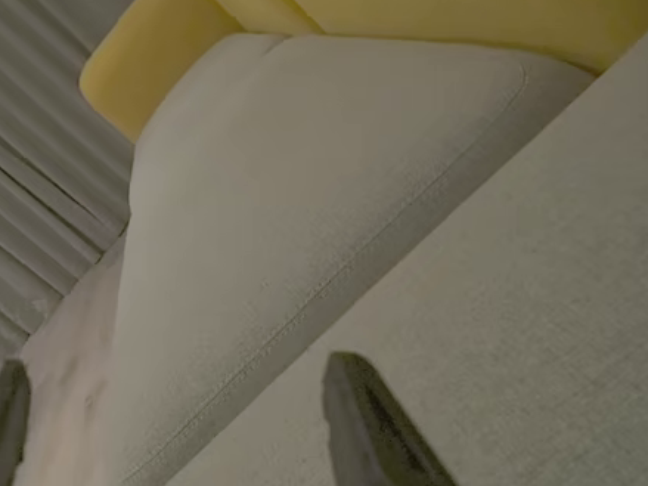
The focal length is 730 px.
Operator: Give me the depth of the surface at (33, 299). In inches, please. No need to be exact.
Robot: Approximately 147 in.
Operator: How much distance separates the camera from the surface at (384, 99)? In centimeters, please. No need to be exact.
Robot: It's 76 cm away.
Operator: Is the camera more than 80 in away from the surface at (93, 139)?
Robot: yes
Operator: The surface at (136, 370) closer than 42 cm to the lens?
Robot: no
